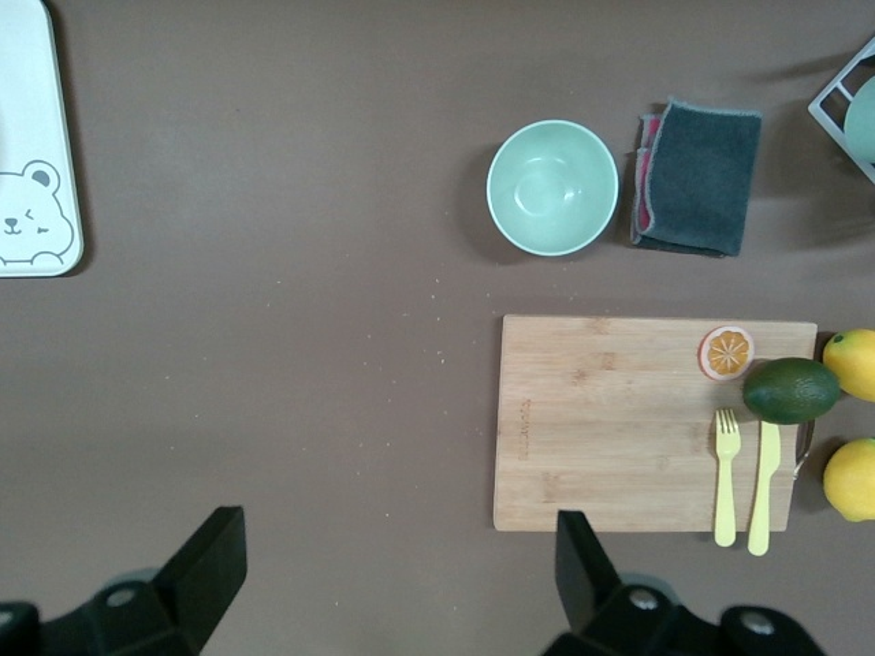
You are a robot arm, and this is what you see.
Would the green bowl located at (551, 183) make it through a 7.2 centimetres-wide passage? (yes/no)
no
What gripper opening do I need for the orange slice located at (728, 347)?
roughly 5.8 centimetres
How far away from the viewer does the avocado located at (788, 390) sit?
Looks like 50.6 centimetres.
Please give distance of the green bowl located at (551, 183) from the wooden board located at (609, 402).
~23.4 centimetres
